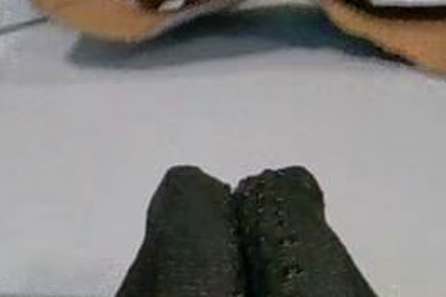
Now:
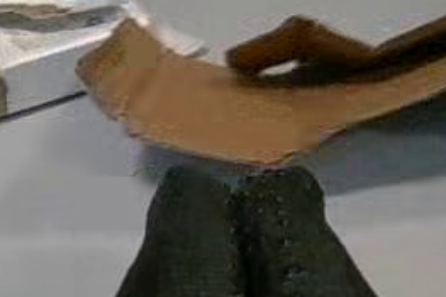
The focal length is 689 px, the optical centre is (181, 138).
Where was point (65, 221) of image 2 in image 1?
[17, 83]
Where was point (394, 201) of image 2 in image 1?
[213, 71]
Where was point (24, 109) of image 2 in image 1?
[4, 27]
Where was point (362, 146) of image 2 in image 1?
[208, 46]
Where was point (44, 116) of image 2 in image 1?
[17, 34]
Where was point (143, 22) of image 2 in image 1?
out of view
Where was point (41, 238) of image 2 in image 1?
[2, 91]
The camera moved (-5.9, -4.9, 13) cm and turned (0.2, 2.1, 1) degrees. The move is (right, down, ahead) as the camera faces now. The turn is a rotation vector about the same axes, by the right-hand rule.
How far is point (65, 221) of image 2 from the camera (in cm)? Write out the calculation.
Match in image 1: (17, 83)
Lens distortion: small
Corrected for the turn = (17, 83) rotated by (-0.2, -2.1, -1) degrees = (-11, 88)
Parallax in y = 88 - 221 = -133 px
Pixels from centre = 88 - 138 = -50 px
Depth = (focal length × move down - pixels from centre × move ahead) / parallax = (689 × (-4.9) - (-50) × 13) / (-133) = (-3376.1 - (-650)) / (-133) = -2726.1 / (-133) = 20.5 cm
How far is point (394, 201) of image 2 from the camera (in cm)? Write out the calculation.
Match in image 1: (213, 71)
Lens distortion: small
Corrected for the turn = (213, 71) rotated by (-0.2, -2.1, -1) degrees = (187, 73)
Parallax in x = 187 - 394 = -207 px
Pixels from centre = 187 - 181 = 6 px
Depth = (focal length × move right - pixels from centre × move ahead) / parallax = (689 × (-5.9) - 6 × 13) / (-207) = (-4065.1 - 78) / (-207) = -4143.1 / (-207) = 20.0 cm
